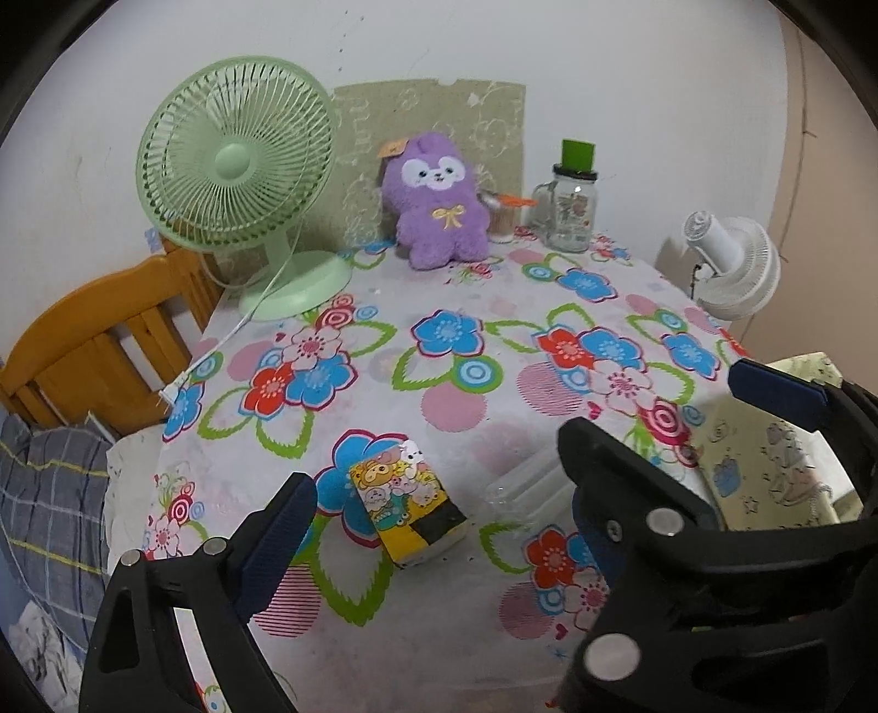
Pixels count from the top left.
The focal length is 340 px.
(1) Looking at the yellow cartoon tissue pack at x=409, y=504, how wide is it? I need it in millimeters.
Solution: Best guess: 51 mm.
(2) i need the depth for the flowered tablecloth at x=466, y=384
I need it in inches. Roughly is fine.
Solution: 12 in from the camera.
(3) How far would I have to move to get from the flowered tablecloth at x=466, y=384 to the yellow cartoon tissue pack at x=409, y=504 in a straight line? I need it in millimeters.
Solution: Somewhere around 133 mm.
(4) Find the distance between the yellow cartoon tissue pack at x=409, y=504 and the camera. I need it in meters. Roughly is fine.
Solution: That's 0.20 m.
